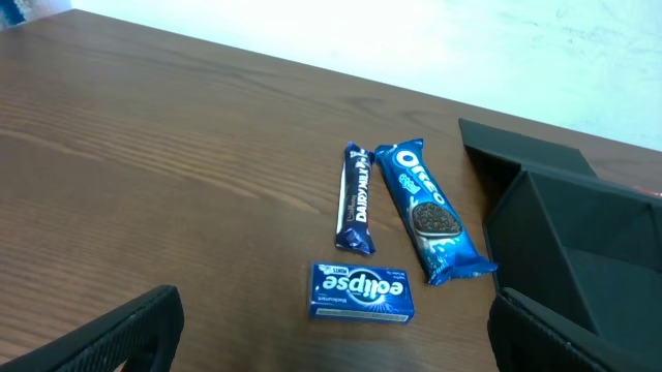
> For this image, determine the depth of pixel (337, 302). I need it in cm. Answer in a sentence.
In this image, the depth of pixel (337, 302) is roughly 23.7 centimeters.
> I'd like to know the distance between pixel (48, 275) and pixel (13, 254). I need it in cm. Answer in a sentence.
From pixel (48, 275) to pixel (13, 254) it is 3.4 centimeters.
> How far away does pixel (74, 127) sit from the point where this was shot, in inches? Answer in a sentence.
The range from the camera to pixel (74, 127) is 14.0 inches.
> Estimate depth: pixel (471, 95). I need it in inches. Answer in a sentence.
Looking through the camera, pixel (471, 95) is about 23.5 inches away.
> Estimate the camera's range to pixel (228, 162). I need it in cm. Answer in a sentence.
In this image, the depth of pixel (228, 162) is roughly 35.9 centimeters.
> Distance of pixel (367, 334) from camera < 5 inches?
no
